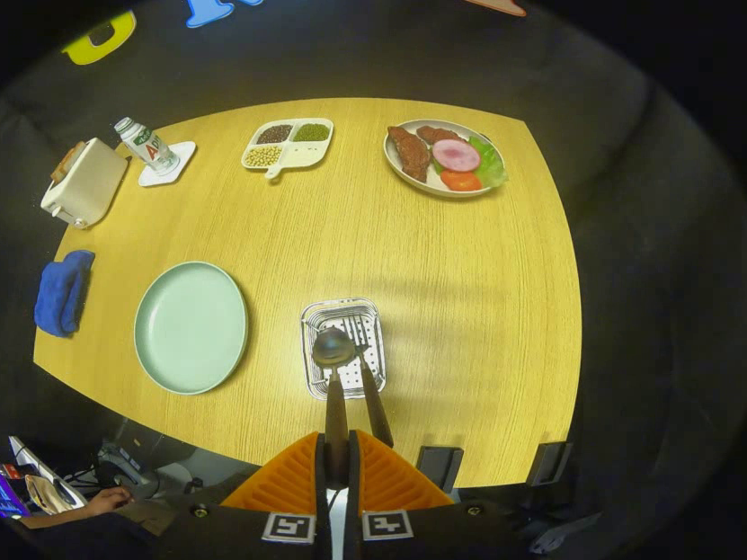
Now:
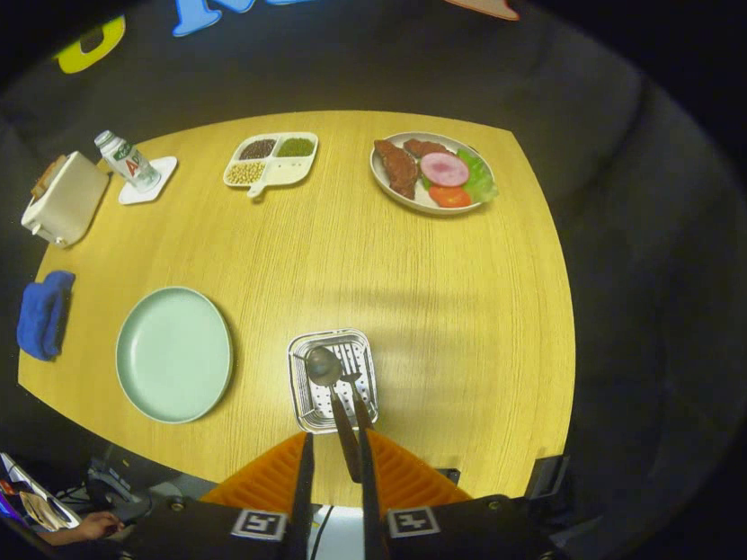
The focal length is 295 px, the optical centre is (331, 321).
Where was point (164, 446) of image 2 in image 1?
[177, 417]
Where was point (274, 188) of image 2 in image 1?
[291, 170]
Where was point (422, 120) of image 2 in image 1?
[435, 109]
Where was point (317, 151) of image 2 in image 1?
[333, 136]
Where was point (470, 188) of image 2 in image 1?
[481, 173]
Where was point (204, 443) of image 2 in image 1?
[217, 414]
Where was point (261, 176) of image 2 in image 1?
[278, 159]
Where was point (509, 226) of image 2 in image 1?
[518, 210]
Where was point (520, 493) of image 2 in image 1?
[522, 478]
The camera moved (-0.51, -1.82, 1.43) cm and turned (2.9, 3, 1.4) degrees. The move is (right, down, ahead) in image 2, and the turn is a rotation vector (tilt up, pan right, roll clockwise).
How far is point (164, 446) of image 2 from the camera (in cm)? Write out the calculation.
Match in image 1: (177, 417)
Lens distortion: too large to triangulate
Depth ≈ 34.3 cm
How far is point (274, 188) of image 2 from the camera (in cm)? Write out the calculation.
Match in image 1: (291, 170)
Lens distortion: too large to triangulate
Depth ≈ 43.5 cm
